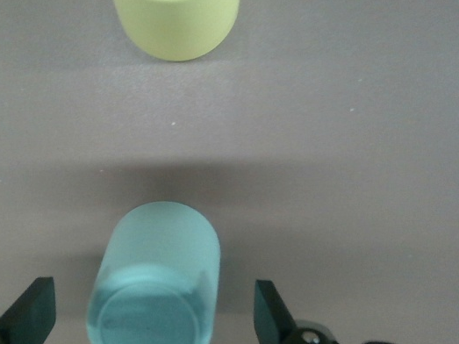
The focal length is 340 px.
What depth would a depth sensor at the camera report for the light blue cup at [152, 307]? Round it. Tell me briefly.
Looks like 14 centimetres.
